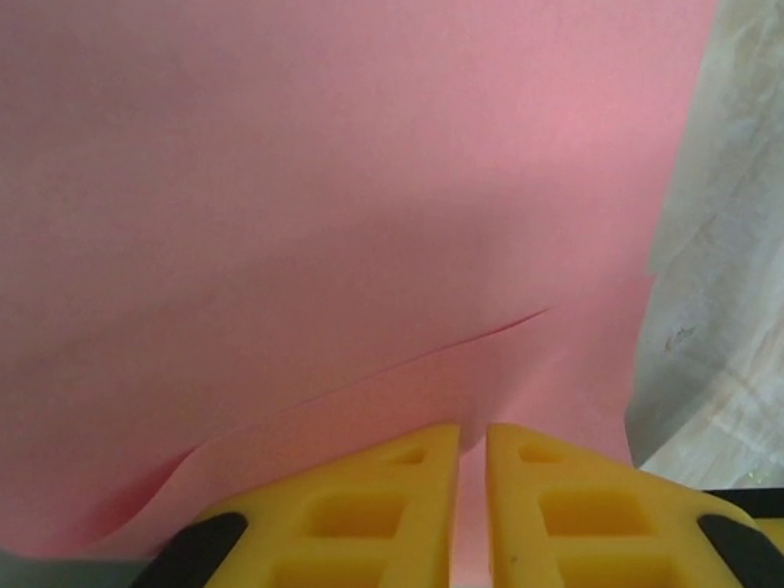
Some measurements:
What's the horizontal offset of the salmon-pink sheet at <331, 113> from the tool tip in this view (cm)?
Left by 1.3 cm.
